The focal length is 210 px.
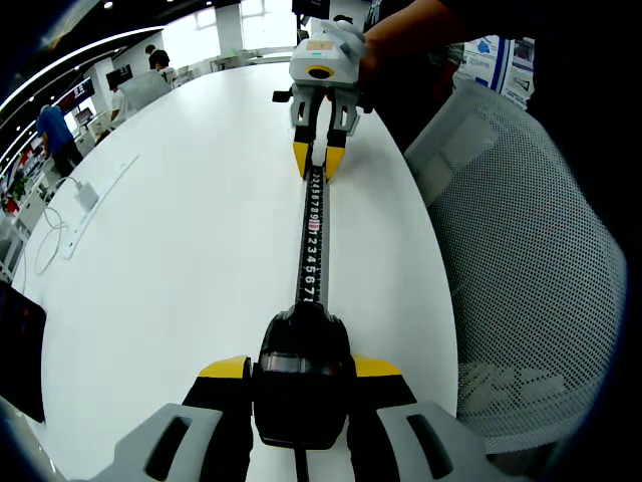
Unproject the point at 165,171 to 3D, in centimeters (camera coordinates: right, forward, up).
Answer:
(-26.0, 29.9, 14.9)

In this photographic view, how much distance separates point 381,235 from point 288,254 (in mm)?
103

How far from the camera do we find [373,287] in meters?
0.192

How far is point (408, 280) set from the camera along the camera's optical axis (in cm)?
19.6

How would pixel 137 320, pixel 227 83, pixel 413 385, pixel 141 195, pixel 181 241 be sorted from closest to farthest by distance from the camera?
1. pixel 413 385
2. pixel 137 320
3. pixel 181 241
4. pixel 141 195
5. pixel 227 83

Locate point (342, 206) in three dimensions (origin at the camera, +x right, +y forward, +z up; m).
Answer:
(0.039, 0.246, 0.056)

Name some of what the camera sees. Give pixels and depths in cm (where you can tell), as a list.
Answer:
- black tape measure case (301,374): 7.6 cm
- grey mesh chair (522,272)
- numbered blade (314,226): 22.2 cm

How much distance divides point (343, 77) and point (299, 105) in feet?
0.247

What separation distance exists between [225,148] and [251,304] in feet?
0.956

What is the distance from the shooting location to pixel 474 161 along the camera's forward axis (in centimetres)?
20.1

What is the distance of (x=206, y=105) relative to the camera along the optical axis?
50.1 cm

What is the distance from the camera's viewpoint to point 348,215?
0.239m

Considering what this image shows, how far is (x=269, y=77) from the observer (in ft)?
2.290

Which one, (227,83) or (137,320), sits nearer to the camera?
(137,320)

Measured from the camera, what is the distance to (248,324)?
0.562 feet

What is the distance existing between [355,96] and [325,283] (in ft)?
0.725

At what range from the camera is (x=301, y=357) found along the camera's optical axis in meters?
0.081

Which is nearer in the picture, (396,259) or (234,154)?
(396,259)
